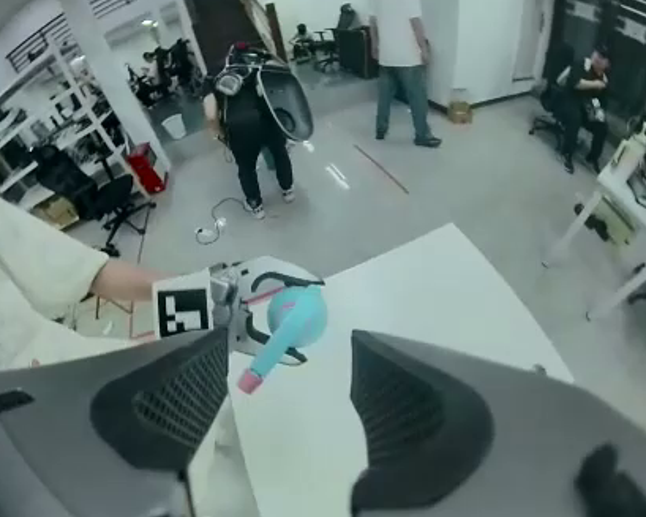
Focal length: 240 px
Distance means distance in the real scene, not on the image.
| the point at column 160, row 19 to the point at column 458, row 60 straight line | 17 ft. |
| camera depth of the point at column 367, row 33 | 8 ft. |
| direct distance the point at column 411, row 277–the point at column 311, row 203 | 5 ft. |
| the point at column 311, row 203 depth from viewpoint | 6 ft. |
